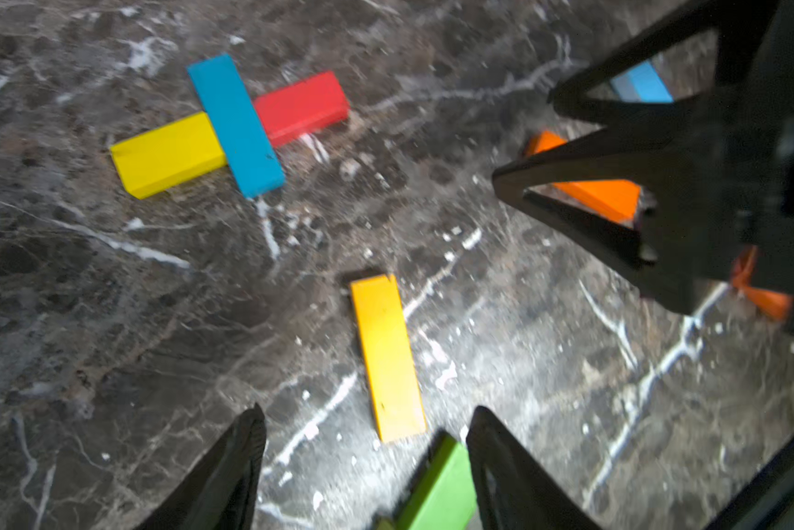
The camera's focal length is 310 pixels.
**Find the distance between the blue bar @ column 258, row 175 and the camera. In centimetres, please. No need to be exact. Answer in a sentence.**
The blue bar @ column 258, row 175 has a depth from the camera of 20 centimetres.

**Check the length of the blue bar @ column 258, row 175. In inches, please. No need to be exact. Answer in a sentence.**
At its longest, the blue bar @ column 258, row 175 measures roughly 4 inches.

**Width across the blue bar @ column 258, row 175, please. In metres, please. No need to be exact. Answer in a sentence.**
The real-world width of the blue bar @ column 258, row 175 is close to 0.03 metres.

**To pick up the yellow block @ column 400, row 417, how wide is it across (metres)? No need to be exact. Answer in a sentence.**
The true width of the yellow block @ column 400, row 417 is 0.03 metres.

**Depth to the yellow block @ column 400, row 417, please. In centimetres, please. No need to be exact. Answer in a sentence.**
From the lens, the yellow block @ column 400, row 417 is about 19 centimetres away.

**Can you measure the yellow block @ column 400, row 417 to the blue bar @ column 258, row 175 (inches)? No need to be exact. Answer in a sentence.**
The vector from the yellow block @ column 400, row 417 to the blue bar @ column 258, row 175 has a length of 7 inches.

